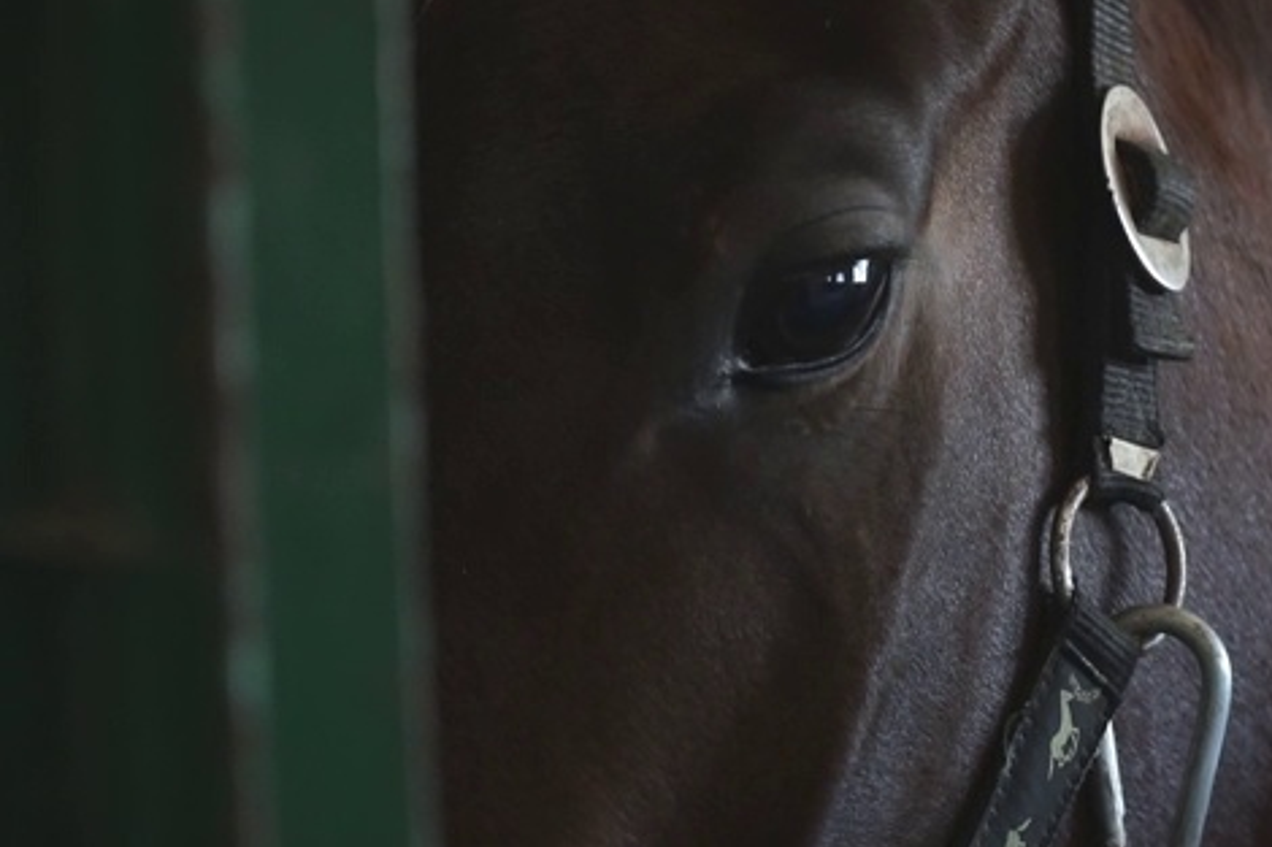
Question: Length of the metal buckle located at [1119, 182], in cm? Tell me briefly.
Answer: The real-world length of the metal buckle located at [1119, 182] comes to approximately 5.4 cm.

